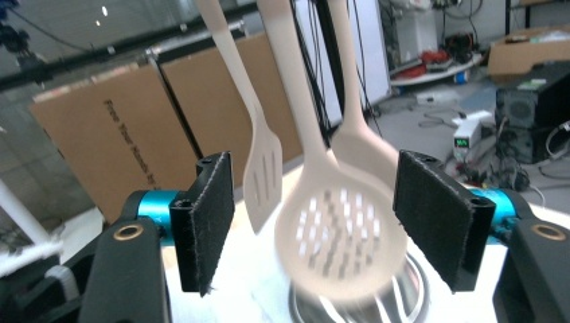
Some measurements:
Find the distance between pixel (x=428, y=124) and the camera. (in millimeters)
1995 mm.
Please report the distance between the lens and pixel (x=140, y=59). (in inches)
Estimated at 72.0 in.
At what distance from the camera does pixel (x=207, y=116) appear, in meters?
It's about 1.792 m away.
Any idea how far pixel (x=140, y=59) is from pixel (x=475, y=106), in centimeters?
224.2 cm
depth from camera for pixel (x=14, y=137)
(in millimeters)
2013 mm.
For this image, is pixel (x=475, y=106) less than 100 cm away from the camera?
no
